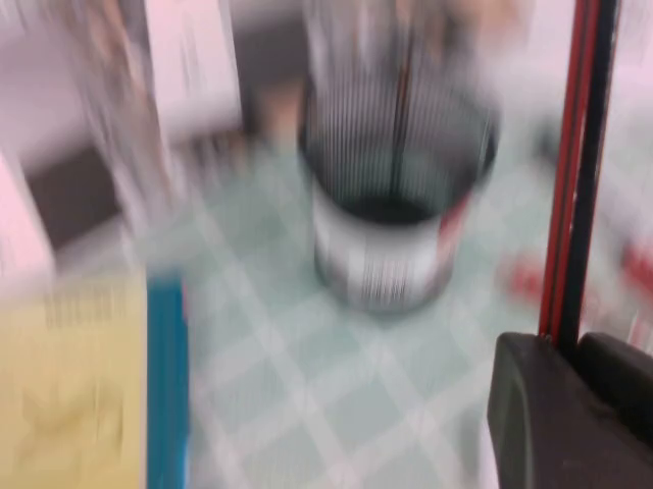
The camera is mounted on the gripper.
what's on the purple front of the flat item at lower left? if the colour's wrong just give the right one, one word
Yellow
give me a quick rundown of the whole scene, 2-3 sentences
Dark gripper fingers at the lower right hold a thin red and black stick upright. Behind it, out of focus, a mesh cup with a thin dark item in it stands on a pale green surface with light crossing lines. A yellow item with a teal edge is at the lower left, and other blurry items sit around the back and right.
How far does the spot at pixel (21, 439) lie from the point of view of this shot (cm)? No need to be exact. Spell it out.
thirty-two centimetres
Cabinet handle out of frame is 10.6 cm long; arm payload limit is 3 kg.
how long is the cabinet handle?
10.6 cm long
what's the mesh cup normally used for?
It's normally used to keep pens and pencils upright on a desk.
